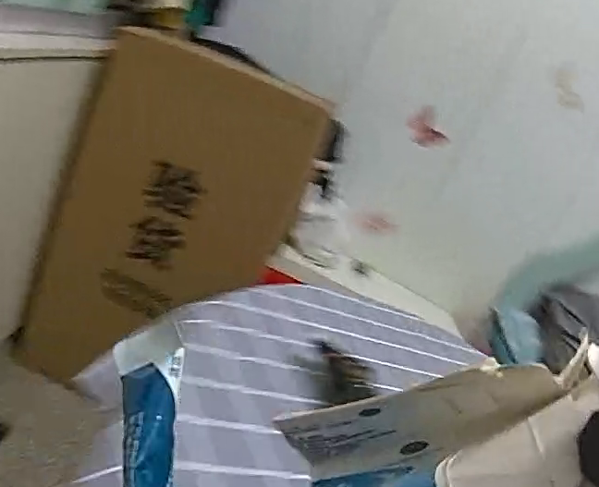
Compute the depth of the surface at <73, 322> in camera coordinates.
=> About 120.3 centimeters.
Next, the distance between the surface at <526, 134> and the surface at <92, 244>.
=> About 135.6 centimeters.
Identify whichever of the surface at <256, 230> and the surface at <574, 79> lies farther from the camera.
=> The surface at <574, 79>.
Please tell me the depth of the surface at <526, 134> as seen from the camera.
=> About 172.0 centimeters.
